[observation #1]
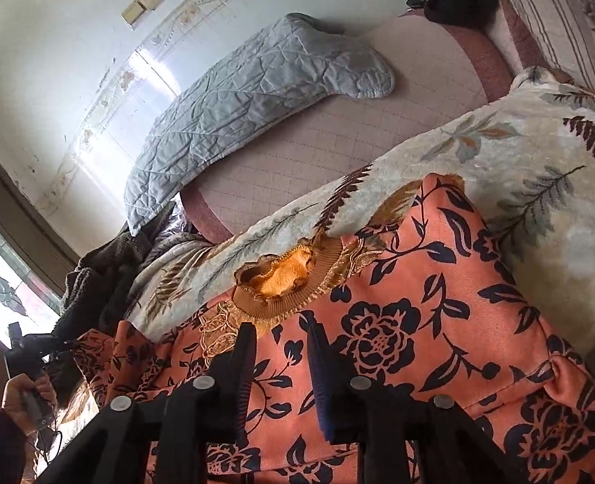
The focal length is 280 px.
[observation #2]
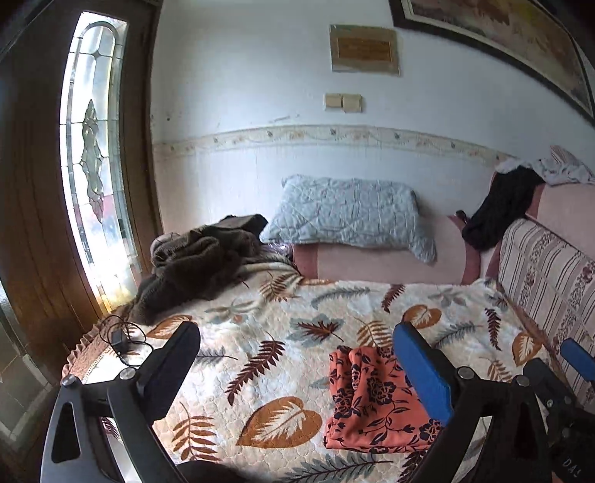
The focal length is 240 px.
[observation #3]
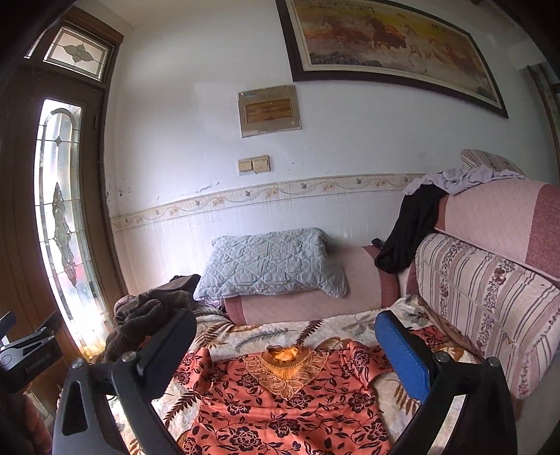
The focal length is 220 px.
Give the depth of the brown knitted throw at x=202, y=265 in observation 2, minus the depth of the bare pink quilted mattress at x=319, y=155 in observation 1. 0.245 metres.
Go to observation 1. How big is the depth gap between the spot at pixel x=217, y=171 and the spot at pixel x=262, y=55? 0.130 metres.
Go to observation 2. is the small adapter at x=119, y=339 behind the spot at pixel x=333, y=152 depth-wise No.
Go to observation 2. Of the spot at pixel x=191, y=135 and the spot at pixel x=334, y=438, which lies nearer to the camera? The spot at pixel x=334, y=438.
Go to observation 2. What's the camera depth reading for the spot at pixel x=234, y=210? 1.231 metres.
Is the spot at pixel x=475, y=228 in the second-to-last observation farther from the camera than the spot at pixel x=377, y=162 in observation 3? No.
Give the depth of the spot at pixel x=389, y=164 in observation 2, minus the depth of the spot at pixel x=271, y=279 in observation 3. 0.154 metres.
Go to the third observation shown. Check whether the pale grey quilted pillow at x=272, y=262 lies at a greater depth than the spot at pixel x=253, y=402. Yes.
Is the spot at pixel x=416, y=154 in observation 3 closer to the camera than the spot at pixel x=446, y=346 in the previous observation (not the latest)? No.
